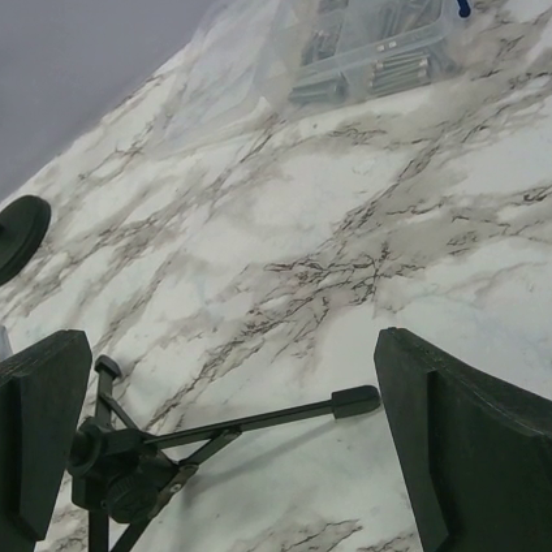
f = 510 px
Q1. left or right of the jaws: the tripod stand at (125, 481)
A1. left

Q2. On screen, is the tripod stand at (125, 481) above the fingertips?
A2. no

